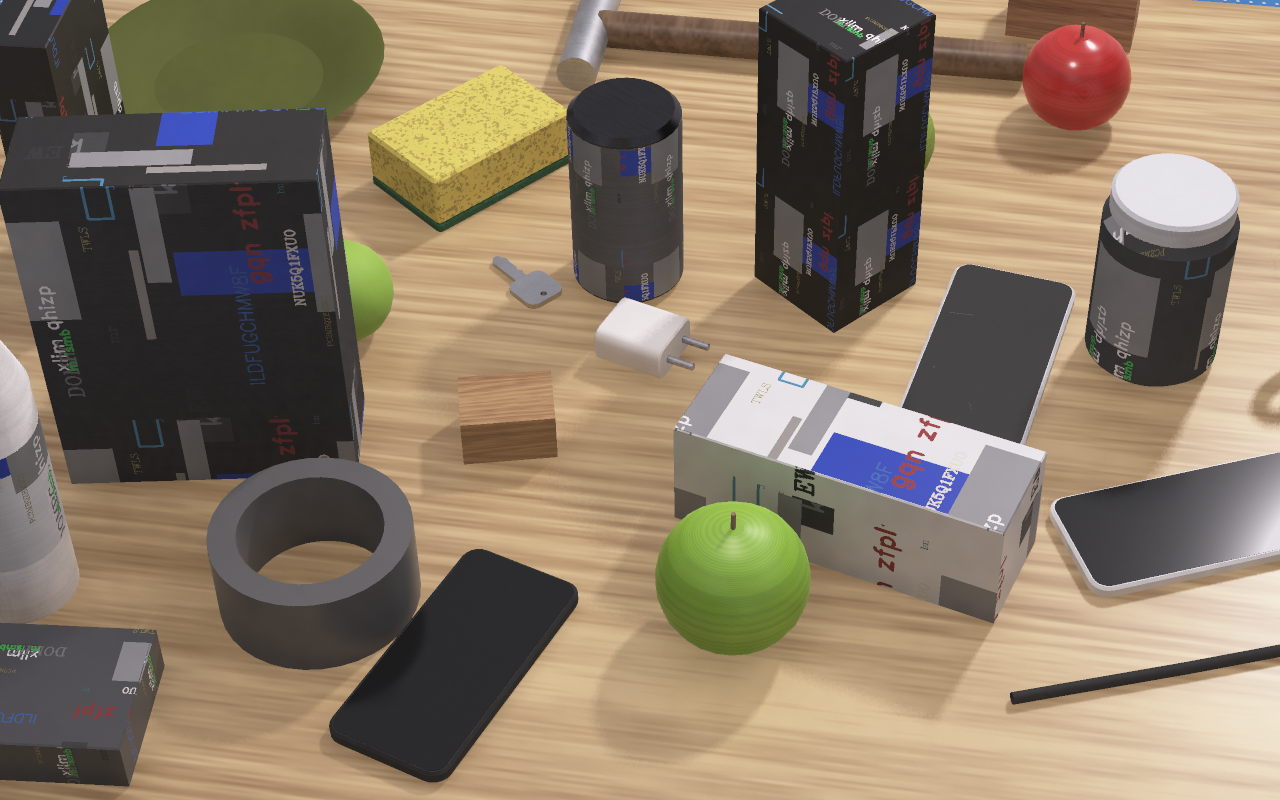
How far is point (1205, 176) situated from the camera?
51.65 inches

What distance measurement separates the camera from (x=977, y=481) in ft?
3.98

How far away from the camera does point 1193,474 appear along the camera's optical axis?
1.30 metres

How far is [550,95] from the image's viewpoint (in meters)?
1.58

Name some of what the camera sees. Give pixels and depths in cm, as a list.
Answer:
- box (186, 290): 122.7 cm
- phone (990, 351): 137.3 cm

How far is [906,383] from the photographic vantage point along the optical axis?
136.7 centimetres

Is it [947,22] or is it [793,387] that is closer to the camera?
[793,387]

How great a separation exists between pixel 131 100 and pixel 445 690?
0.56m

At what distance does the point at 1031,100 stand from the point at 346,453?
51.1 centimetres

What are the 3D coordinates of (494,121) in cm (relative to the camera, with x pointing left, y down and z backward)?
(9.0, -17.3, -149.1)

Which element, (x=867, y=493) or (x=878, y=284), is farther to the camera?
(x=878, y=284)

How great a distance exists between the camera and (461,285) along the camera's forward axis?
4.719 feet

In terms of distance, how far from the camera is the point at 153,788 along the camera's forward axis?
3.822ft

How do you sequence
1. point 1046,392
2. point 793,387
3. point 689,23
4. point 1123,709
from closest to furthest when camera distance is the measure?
point 1123,709
point 793,387
point 1046,392
point 689,23

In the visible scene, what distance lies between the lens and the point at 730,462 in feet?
4.08

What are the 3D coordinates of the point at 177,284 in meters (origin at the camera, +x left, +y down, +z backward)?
(0.236, -0.059, -1.224)

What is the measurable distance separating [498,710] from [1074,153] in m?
0.57

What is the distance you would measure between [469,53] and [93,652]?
578mm
